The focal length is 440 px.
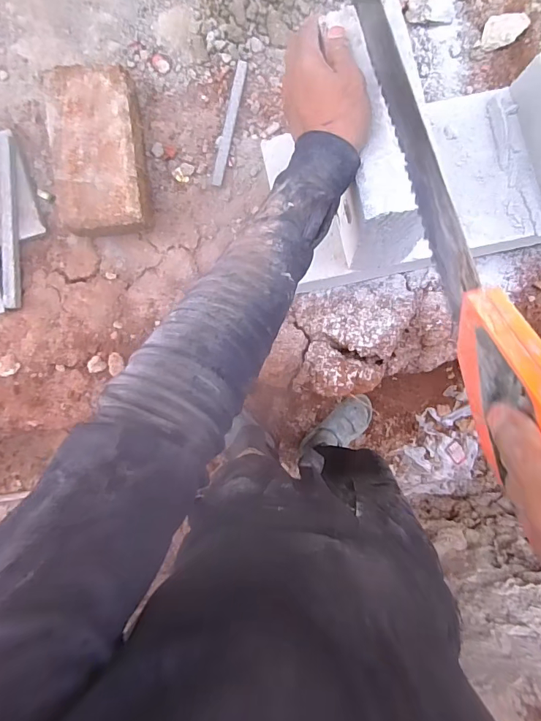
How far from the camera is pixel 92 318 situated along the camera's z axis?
2.119 ft

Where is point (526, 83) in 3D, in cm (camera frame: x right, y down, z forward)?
(31.8, -34.5, 48.3)

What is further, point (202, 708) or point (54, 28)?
point (54, 28)

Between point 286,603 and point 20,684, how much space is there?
0.15m

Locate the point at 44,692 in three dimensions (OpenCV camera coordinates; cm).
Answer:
(-7.9, 11.8, 18.0)

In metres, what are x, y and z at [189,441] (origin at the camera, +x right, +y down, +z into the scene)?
(-0.048, 0.049, 0.290)

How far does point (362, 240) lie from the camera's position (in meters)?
0.41

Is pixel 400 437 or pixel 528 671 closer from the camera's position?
pixel 528 671

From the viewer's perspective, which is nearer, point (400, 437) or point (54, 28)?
point (54, 28)

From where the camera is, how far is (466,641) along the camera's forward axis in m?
0.79

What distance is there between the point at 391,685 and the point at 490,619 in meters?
0.72

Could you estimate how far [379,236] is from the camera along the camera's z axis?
1.335ft

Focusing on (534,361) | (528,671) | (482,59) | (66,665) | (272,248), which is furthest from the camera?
(528,671)

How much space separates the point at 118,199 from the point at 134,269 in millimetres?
105

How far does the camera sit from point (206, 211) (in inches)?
25.28

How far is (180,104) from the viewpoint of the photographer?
621mm

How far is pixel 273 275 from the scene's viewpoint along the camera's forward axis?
0.32 metres

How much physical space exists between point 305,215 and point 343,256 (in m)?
0.24

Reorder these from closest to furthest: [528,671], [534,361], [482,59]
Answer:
[534,361] → [482,59] → [528,671]

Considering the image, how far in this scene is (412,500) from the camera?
4.488 ft

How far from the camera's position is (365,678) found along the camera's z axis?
0.812ft

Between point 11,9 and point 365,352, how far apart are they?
0.69 m

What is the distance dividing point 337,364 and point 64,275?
40.1 centimetres
